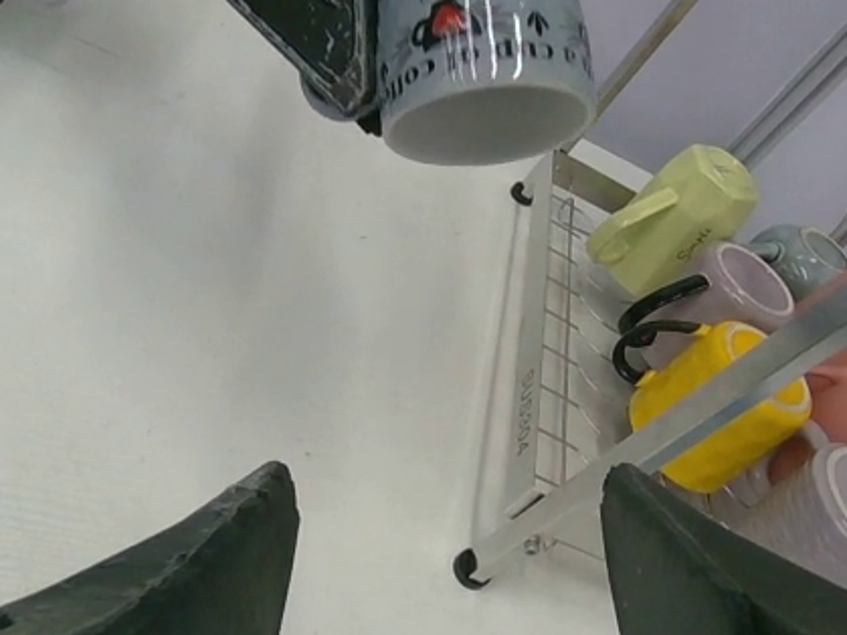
### How far away from the viewer does the mug at (484, 39) sit (millimeters)? Return JSON.
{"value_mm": 222}

### How far do the fingertips need to slide left or right to match up with the mug at (484, 39) (millimeters)? Return JSON. Positive means right.
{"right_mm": 9}

